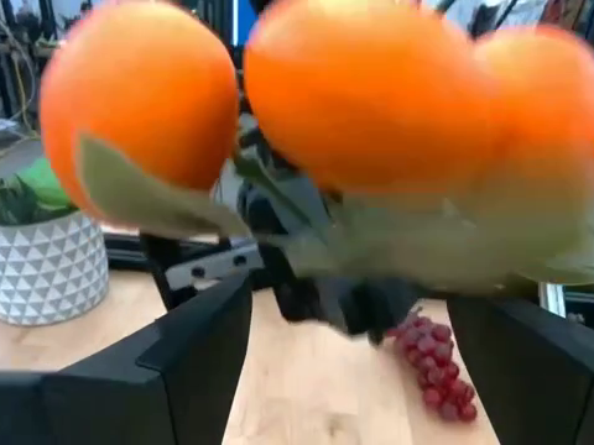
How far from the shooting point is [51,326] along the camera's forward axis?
0.46 meters

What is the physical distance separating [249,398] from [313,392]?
6.4 centimetres

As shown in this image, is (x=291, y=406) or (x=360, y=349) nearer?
(x=291, y=406)

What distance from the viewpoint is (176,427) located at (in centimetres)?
6.4

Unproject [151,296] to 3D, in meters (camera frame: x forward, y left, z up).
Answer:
(0.527, 0.189, -0.096)

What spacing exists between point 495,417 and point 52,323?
20.03 inches

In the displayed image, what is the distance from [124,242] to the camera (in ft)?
2.00

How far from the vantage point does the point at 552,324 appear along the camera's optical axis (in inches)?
2.85

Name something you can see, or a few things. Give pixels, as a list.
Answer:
- oranges (344, 100)

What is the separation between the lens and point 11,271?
430 millimetres

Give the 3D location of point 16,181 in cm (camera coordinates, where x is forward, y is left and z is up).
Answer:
(42.7, 29.3, 4.3)

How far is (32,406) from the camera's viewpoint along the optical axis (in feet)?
0.12

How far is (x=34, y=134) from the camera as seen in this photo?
161.97 inches

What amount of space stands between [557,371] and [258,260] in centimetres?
13.2

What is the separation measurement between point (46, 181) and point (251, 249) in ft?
1.21

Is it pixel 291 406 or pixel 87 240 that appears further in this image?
pixel 87 240

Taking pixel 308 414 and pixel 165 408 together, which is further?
pixel 308 414

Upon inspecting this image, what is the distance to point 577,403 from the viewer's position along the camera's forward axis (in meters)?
0.06
